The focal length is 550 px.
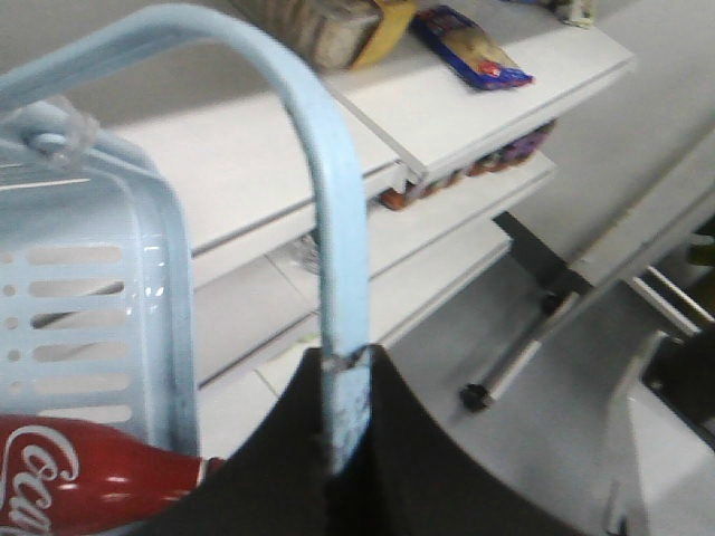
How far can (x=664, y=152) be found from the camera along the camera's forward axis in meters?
1.405

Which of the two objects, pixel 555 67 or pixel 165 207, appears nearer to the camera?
pixel 165 207

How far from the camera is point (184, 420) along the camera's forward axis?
268 mm

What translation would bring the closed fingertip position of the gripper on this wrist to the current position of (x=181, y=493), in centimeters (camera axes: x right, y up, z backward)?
(-6.7, -7.4, -11.0)

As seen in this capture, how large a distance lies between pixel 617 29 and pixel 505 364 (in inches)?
35.02

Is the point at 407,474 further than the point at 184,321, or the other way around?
the point at 184,321

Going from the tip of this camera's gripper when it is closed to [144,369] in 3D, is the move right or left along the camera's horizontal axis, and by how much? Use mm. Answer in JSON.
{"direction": "left", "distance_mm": 97}

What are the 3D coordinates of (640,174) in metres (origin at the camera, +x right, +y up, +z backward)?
(0.785, 0.182, -1.460)

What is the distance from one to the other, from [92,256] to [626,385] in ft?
1.345

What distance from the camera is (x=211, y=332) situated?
72.0 cm

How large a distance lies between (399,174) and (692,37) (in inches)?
41.56

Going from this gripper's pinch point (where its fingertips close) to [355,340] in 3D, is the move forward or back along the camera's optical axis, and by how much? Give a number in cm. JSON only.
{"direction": "back", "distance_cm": 3.1}

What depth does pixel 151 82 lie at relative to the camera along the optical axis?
1.727ft

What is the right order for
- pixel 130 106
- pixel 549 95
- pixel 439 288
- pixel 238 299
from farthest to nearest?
1. pixel 439 288
2. pixel 549 95
3. pixel 238 299
4. pixel 130 106

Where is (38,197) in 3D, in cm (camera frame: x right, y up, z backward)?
(-15.1, 2.3, -27.7)

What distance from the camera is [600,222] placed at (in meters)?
1.588

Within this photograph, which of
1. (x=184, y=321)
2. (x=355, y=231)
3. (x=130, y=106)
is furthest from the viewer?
(x=130, y=106)

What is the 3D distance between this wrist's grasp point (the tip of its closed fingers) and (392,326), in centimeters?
109.7

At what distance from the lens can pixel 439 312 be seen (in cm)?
154.4

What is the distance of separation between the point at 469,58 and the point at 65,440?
0.739m

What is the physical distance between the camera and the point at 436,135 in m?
0.681

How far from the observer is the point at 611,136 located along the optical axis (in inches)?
57.34

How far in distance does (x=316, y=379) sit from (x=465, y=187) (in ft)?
3.677

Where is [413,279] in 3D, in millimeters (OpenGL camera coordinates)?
(170, -86, -1314)

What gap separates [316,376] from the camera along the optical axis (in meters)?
0.097

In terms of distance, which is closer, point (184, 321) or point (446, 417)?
point (184, 321)

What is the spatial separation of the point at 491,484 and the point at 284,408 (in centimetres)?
3.4
